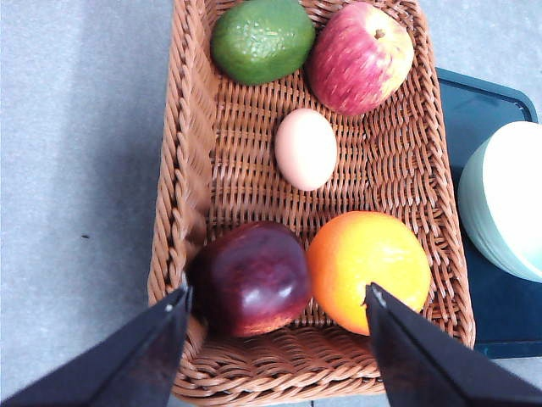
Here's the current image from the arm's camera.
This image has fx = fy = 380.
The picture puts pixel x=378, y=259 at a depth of 22.5 cm.
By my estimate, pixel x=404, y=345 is 9.5 cm from the camera.
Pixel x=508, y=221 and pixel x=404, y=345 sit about 32.6 cm from each other.
